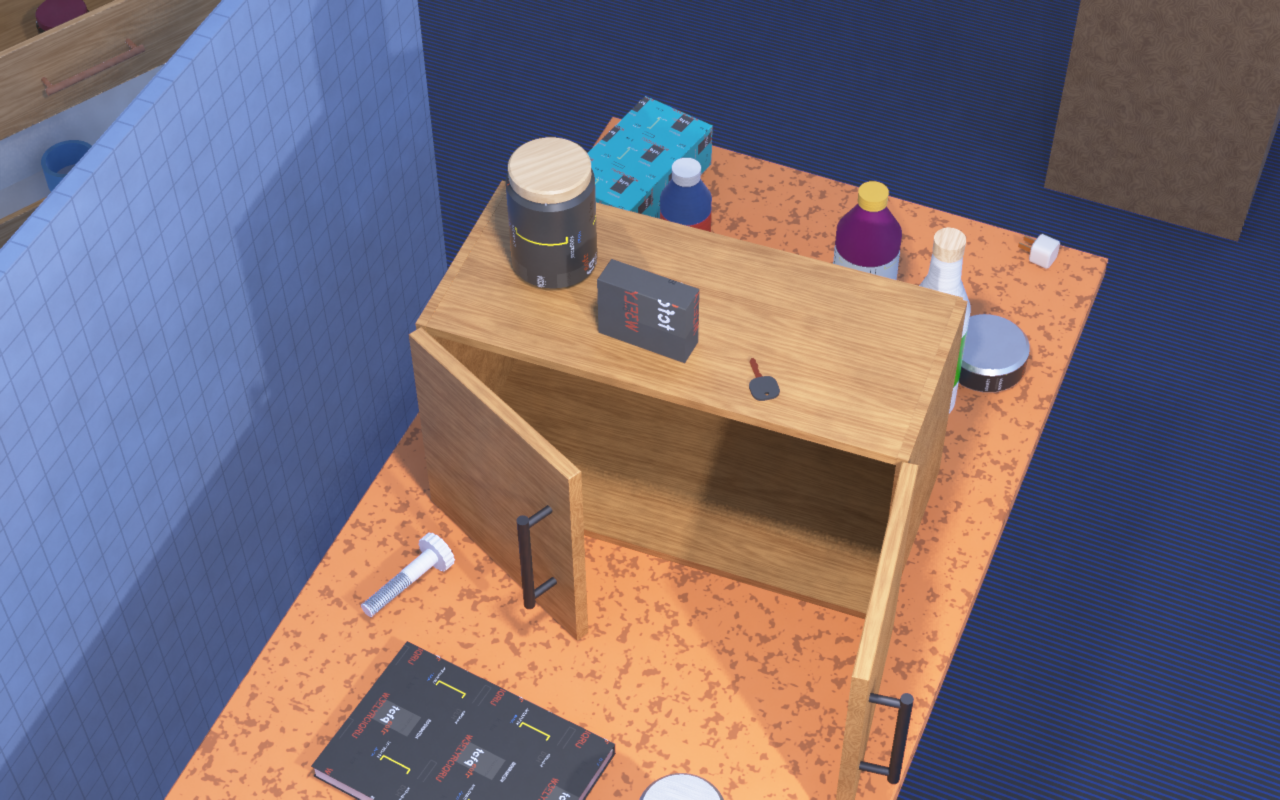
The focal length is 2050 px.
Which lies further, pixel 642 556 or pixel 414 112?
pixel 414 112

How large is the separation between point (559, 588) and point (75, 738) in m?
0.62

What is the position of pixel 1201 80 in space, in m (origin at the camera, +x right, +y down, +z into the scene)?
(0.913, -0.519, 3.335)

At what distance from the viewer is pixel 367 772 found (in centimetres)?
180.6

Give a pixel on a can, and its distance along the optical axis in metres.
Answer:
[993, 354], 2.099 metres

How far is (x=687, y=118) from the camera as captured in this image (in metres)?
2.30

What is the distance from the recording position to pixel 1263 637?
301.7cm

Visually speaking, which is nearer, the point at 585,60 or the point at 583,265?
the point at 583,265

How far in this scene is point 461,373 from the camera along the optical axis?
180.6cm

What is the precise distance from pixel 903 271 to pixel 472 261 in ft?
1.80

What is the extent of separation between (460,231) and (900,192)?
2.560ft

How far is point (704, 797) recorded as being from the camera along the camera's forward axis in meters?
1.68

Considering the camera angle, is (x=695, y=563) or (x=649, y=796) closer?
(x=649, y=796)

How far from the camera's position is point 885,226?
6.752ft

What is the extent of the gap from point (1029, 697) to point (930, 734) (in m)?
0.16

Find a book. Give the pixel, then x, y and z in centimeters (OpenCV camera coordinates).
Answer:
(457, 740), at (-16.2, 30.3, 182.6)

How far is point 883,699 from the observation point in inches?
65.42

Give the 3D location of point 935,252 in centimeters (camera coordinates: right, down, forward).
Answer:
(27.9, -13.9, 193.5)

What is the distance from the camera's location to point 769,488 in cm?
201.9
